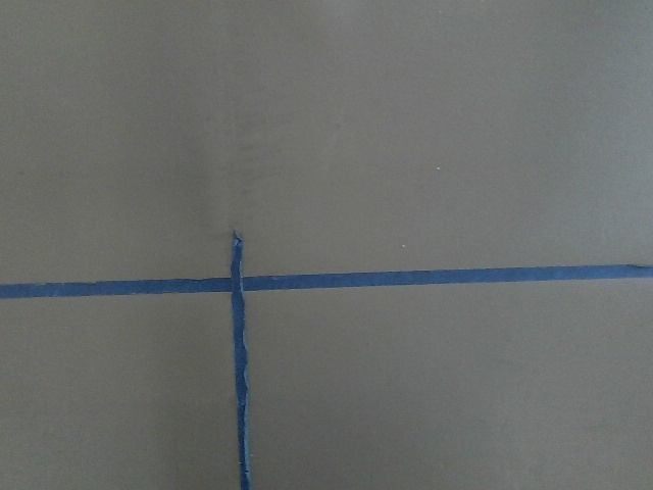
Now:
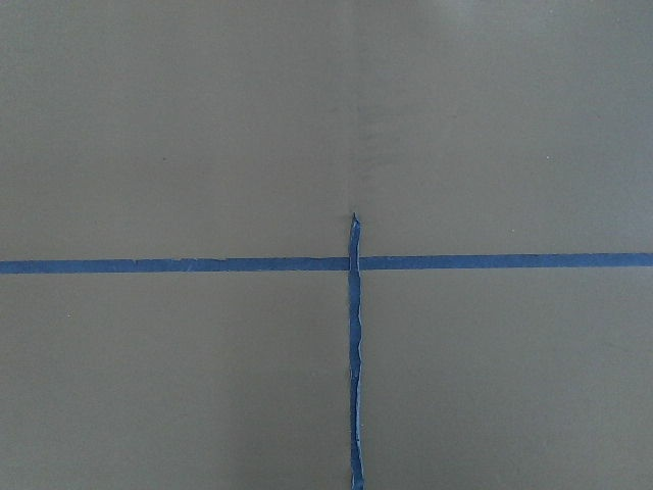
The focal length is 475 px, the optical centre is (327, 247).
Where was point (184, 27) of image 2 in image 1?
[41, 27]
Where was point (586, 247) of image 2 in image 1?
[479, 261]
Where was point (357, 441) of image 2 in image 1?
[246, 473]
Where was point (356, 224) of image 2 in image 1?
[238, 241]
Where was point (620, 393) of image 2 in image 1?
[515, 410]
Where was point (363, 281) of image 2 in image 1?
[247, 302]
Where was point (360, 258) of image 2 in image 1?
[243, 278]
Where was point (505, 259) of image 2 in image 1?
[396, 276]
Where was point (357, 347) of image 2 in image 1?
[242, 373]
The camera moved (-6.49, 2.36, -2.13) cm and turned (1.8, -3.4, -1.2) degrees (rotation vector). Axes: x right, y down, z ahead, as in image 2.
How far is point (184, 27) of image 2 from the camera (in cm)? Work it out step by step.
In image 1: (41, 27)
Lens distortion: small
Corrected for the turn = (41, 27) rotated by (-1.8, 3.4, 1.2) degrees = (86, 46)
Disparity in x = 86 − 184 = -98 px
Pixels from centre = 86 − 327 = -241 px
Depth = (focal length × move right − pixels from centre × move ahead) / disparity = (475 × (-6.49) − (-241) × (-2.13)) / (-98) = (-3082.75 − 513.33) / (-98) = -3596.08 / (-98) = 36.7 cm
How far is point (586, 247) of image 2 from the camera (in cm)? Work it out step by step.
In image 1: (479, 261)
Lens distortion: small
Corrected for the turn = (479, 261) rotated by (-1.8, 3.4, 1.2) degrees = (510, 280)
Disparity in x = 510 − 586 = -76 px
Pixels from centre = 510 − 327 = 183 px
Depth = (focal length × move right − pixels from centre × move ahead) / disparity = (475 × (-6.49) − 183 × (-2.13)) / (-76) = (-3082.75 − (-389.79)) / (-76) = -2692.96 / (-76) = 35.4 cm
